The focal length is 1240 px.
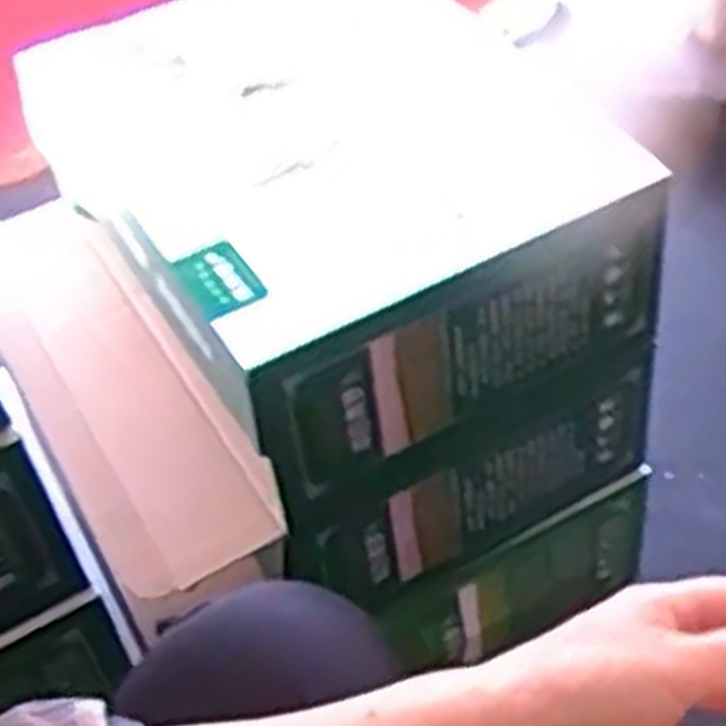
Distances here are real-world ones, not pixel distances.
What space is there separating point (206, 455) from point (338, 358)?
14.56 inches

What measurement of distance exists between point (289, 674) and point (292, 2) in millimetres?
558

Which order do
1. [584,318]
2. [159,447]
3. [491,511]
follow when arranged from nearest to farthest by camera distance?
[584,318] < [491,511] < [159,447]

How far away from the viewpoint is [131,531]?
41.20 inches

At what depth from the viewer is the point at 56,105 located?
0.92 metres

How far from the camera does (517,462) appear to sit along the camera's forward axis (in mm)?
814

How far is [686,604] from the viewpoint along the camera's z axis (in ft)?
1.57

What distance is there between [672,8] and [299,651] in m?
1.63

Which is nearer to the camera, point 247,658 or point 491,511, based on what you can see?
point 247,658

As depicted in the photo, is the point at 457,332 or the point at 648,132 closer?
the point at 457,332

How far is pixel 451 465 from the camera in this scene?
775 millimetres

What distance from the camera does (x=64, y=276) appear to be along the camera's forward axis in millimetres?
863

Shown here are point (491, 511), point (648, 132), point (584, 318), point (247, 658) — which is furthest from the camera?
point (648, 132)

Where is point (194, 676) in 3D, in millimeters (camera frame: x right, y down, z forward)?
(-68, 127, 514)

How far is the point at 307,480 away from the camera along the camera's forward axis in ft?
2.31

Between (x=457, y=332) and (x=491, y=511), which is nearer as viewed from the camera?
(x=457, y=332)

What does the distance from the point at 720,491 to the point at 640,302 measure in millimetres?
340

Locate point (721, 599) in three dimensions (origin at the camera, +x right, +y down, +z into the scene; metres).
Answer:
(0.140, 0.092, 0.479)

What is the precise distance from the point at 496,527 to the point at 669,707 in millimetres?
415

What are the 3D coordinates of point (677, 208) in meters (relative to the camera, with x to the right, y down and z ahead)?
(0.311, -0.153, 1.208)

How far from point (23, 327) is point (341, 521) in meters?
0.29

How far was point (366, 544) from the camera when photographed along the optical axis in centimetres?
78.3

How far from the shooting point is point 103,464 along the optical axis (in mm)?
1000
